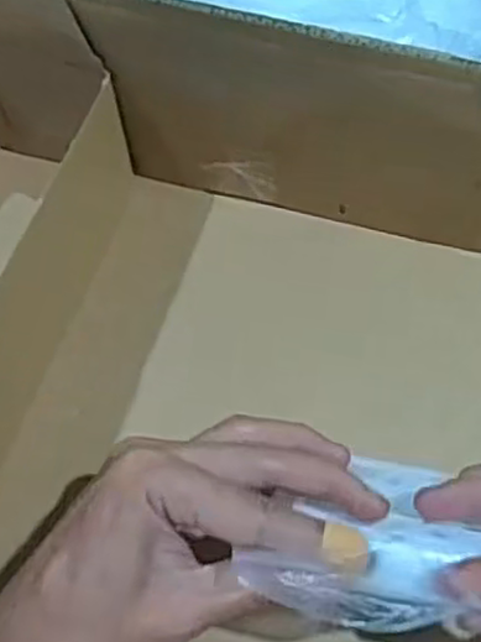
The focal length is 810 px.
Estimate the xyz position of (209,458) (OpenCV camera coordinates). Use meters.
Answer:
(-0.011, 0.052, 0.327)

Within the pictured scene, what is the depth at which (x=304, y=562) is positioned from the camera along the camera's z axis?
30.2 cm

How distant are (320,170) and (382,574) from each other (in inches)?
9.02

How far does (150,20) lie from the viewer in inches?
14.96

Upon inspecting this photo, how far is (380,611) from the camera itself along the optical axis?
30.7cm

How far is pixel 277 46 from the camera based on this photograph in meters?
0.376

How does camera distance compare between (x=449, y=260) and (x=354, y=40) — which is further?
(x=449, y=260)

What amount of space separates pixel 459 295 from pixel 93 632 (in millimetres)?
279

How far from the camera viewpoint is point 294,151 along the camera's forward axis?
0.447 m

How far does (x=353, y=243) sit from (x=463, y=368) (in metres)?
0.100

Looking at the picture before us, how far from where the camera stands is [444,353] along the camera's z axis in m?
0.474

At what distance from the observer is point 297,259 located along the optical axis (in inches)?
19.22

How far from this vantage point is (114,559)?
0.998 feet

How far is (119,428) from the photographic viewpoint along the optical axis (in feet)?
1.428

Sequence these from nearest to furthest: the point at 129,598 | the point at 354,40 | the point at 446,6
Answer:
the point at 129,598, the point at 354,40, the point at 446,6

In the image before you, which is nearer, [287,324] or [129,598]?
[129,598]

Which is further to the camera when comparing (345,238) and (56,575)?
(345,238)

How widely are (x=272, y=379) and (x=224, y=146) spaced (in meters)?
0.136

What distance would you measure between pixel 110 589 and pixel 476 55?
292 millimetres

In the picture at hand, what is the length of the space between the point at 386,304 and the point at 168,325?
12.9 cm

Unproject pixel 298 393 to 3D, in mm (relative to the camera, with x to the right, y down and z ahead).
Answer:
(34, 41, 474)

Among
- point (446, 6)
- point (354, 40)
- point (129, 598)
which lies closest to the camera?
point (129, 598)

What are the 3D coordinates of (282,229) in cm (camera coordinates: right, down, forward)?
(2.6, -5.6, 49.3)
